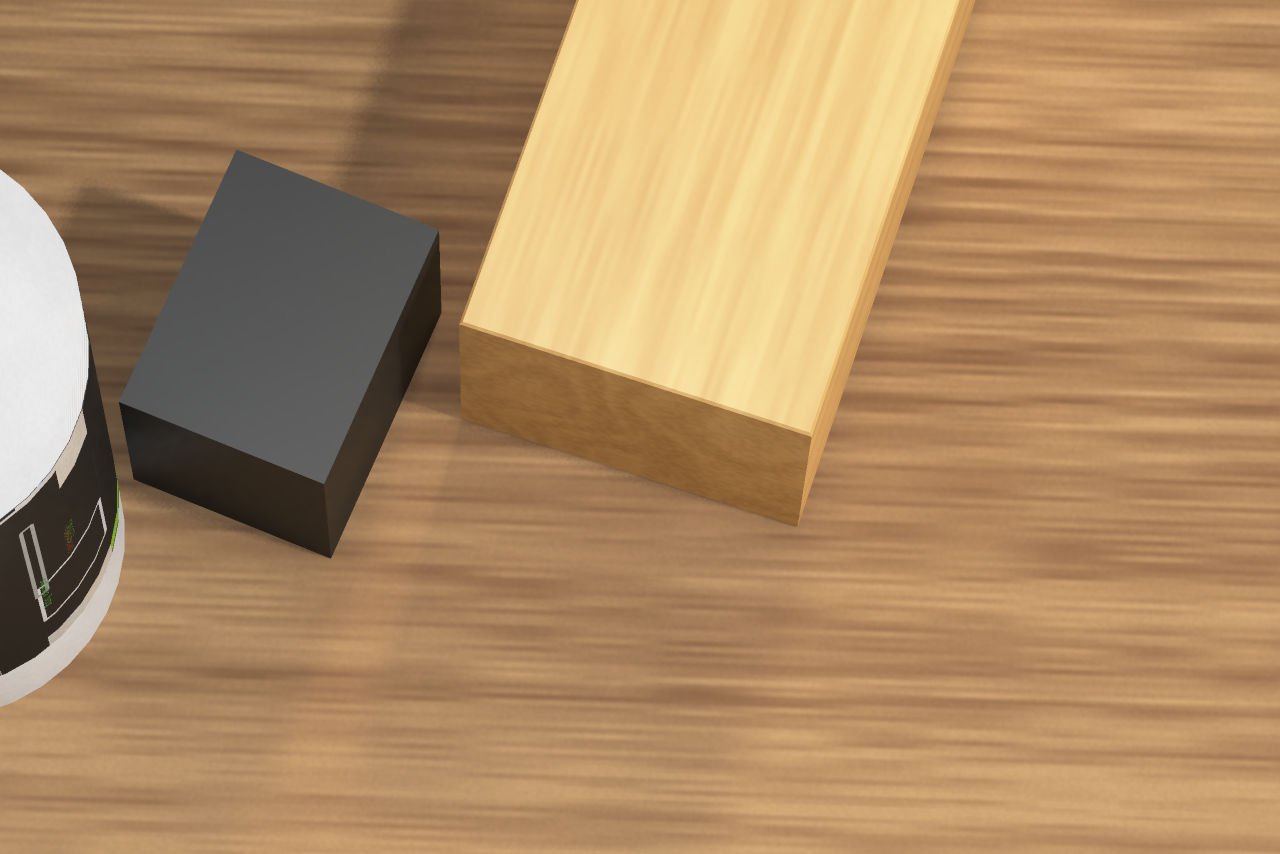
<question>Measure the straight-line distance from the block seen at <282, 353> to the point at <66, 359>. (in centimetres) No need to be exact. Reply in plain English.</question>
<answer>Approximately 7 centimetres.</answer>
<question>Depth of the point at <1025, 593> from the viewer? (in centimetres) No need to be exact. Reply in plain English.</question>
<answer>The depth is 86 centimetres.</answer>
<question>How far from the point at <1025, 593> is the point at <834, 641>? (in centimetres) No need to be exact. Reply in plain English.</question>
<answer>Approximately 3 centimetres.</answer>
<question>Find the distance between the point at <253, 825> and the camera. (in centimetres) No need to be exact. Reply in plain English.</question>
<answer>I'd estimate 85 centimetres.</answer>
